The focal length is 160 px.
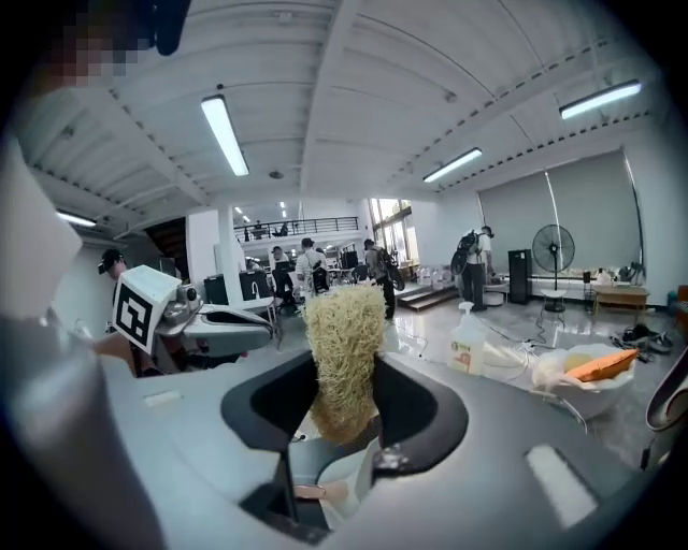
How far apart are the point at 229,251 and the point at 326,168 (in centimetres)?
227.3

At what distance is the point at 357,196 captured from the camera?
10.784 feet

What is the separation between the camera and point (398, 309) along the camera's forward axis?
350.4 cm

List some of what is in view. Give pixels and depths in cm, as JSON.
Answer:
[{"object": "yellow scrubber", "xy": [345, 337], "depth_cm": 8.5}]

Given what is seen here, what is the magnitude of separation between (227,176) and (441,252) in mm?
5233

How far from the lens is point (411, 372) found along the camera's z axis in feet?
0.21

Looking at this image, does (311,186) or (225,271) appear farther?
(311,186)

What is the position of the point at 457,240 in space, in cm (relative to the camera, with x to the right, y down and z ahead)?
(288.0, -83.6, 372.2)

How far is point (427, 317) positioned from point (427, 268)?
2.12 m

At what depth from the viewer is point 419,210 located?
4.69 m

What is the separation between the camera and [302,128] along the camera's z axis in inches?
59.52

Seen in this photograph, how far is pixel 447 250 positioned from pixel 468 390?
16.059ft

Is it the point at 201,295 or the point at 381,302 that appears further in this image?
the point at 201,295

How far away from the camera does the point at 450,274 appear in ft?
13.29

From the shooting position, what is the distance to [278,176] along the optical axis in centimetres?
191.0

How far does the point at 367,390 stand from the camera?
88 mm

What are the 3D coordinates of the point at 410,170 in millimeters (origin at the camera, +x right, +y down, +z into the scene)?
(1193, -1935, 2667)

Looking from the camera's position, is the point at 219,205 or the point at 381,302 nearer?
the point at 381,302
